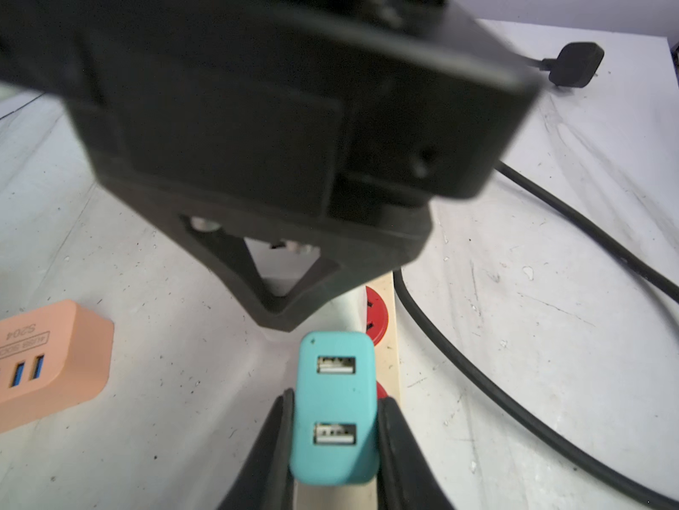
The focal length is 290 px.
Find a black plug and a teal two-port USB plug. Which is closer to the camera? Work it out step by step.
Black plug: pixel (575, 64), depth ≈ 28.1 cm
Teal two-port USB plug: pixel (333, 455), depth ≈ 6.8 cm
Compare the depths: 6.8 < 28.1
Closer to the camera: teal two-port USB plug
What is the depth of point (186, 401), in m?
0.163
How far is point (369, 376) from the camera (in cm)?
7.8
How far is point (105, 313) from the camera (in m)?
0.196
